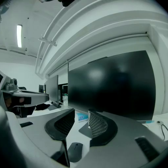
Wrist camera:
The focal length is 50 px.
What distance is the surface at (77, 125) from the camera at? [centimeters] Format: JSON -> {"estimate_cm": 30.0}
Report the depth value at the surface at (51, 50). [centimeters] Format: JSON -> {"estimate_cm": 123.3}
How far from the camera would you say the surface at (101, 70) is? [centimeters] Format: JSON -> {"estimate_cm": 24.1}
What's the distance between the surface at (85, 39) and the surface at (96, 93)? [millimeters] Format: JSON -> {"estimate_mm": 860}
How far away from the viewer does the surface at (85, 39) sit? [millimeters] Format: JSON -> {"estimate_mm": 644}
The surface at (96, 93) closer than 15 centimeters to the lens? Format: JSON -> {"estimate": false}
